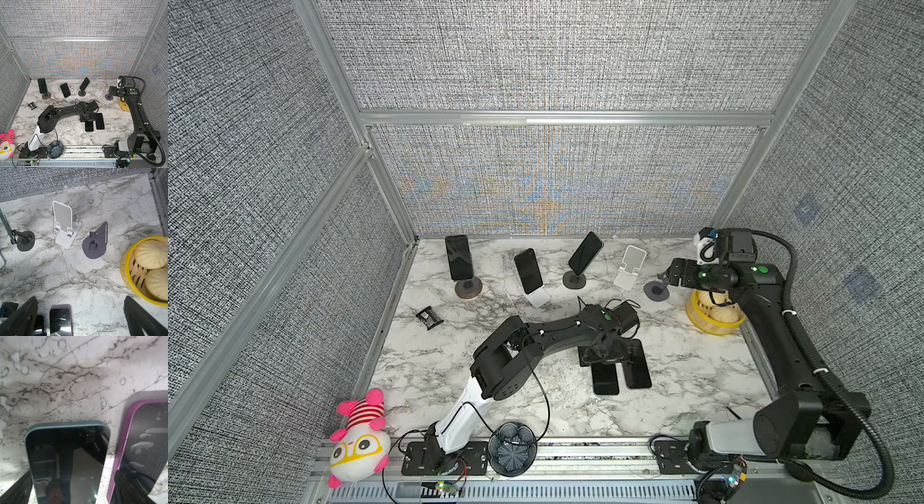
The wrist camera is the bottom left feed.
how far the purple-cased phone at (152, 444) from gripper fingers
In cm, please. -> Something like 9.0 centimeters.
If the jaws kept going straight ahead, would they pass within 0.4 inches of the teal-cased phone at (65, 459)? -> No
